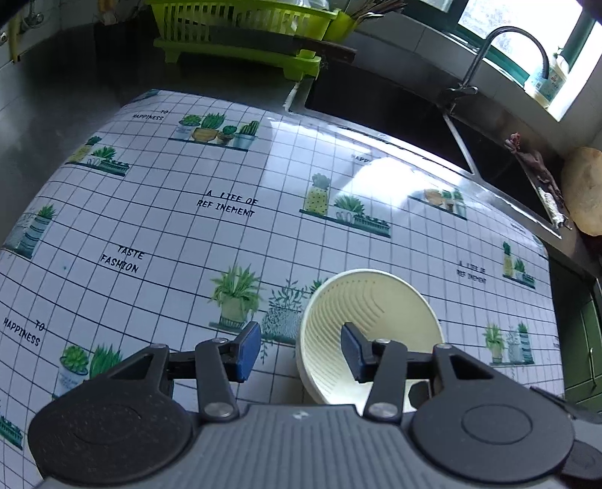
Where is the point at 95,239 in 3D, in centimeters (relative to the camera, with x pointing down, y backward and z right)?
(-1.9, -20.9, -19.3)

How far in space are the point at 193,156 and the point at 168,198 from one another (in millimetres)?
63

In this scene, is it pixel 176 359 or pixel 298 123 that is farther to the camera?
pixel 298 123

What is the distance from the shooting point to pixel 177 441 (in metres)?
0.045

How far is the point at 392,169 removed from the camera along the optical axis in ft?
1.129

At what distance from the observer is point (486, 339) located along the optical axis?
0.263 meters

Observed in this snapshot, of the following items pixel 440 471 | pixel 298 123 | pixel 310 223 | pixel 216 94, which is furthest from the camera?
pixel 216 94

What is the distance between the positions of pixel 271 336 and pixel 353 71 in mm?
773

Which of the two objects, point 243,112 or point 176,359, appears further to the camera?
point 243,112

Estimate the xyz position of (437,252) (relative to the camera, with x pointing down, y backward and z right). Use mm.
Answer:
(-8, -303, 161)

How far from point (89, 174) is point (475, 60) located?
0.930 metres

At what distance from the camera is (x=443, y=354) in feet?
0.273

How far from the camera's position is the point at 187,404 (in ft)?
0.559

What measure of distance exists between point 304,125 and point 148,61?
503mm

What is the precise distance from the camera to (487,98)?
665 mm

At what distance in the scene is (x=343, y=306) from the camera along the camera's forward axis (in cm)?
19.5

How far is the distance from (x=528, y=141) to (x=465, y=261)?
900 mm

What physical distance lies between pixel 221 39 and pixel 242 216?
47.3cm

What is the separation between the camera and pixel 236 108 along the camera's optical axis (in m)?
0.332

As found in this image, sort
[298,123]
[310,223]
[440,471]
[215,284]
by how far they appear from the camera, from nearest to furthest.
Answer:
[440,471] < [215,284] < [310,223] < [298,123]

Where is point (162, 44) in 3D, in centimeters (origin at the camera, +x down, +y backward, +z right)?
(-49.3, -43.7, -31.9)

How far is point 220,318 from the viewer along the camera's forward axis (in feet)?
0.695

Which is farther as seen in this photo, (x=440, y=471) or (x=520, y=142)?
(x=520, y=142)
